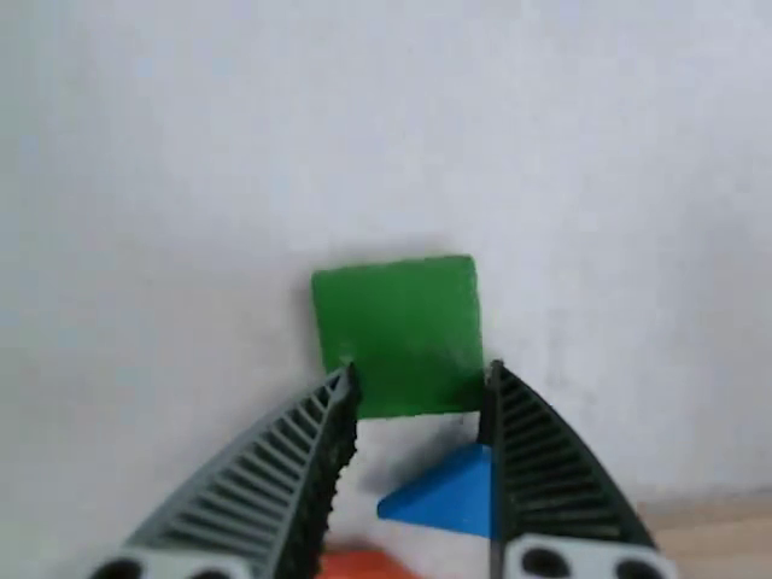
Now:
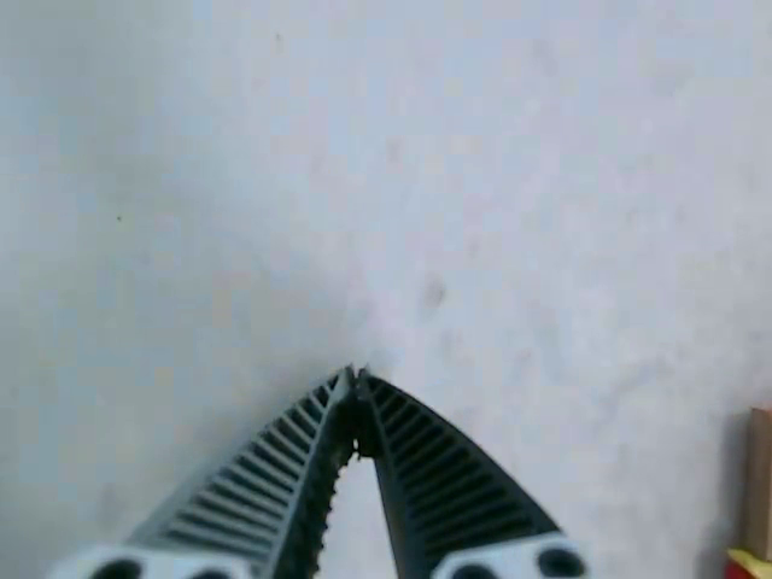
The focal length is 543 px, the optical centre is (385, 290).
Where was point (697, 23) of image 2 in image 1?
[47, 258]
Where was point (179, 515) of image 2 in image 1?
on the gripper
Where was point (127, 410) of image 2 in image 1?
out of view
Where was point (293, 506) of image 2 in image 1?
on the gripper
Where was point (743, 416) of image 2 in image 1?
out of view
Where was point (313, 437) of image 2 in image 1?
on the gripper
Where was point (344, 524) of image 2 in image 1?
out of view
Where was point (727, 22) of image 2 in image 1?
[83, 246]
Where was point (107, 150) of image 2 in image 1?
out of view
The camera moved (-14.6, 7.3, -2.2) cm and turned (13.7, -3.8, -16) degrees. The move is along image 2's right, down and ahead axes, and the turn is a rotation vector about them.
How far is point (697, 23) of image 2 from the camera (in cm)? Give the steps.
Match in image 1: (47, 258)
Lens distortion: small
Corrected for the turn = (47, 258) rotated by (-13.7, 3.8, 16) degrees = (99, 302)
Parallax in x = 99 - 697 = -598 px
Pixels from centre = 99 - 385 = -286 px
Depth = (focal length * move right - pixels from centre * move ahead) / parallax = (543 * (-14.6) - (-286) * (-2.2)) / (-598) = (-7927.8 - 629.2) / (-598) = -8557 / (-598) = 14.3 cm
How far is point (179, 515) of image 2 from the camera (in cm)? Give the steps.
Match in image 1: it moves with the camera, so can't triangulate
Depth ~ 8.4 cm
